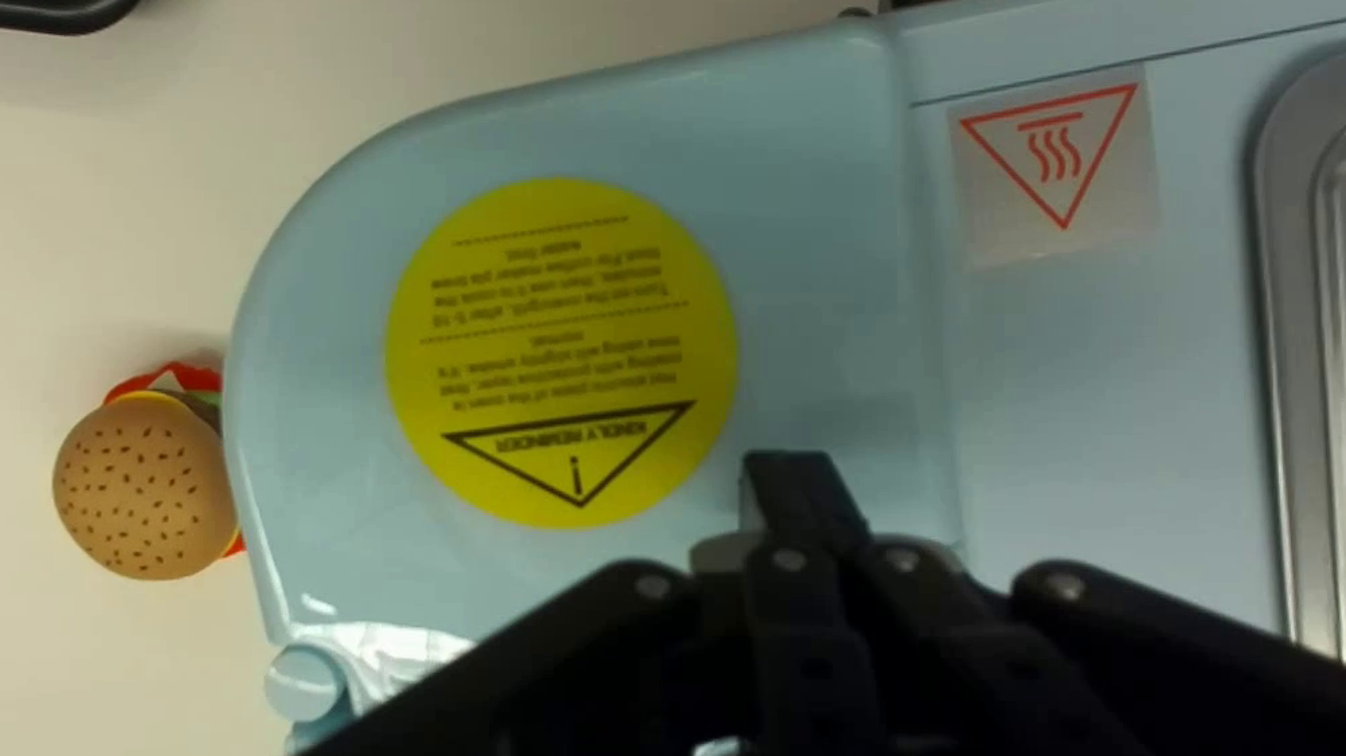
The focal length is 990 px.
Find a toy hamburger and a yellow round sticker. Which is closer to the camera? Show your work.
Toy hamburger: pixel (140, 465), depth ≈ 33.9 cm
Yellow round sticker: pixel (563, 353), depth ≈ 18.1 cm
Comparison: 18.1 < 33.9
Closer to the camera: yellow round sticker
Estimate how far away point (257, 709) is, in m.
0.41
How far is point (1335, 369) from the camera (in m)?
0.18
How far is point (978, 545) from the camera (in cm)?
18.6
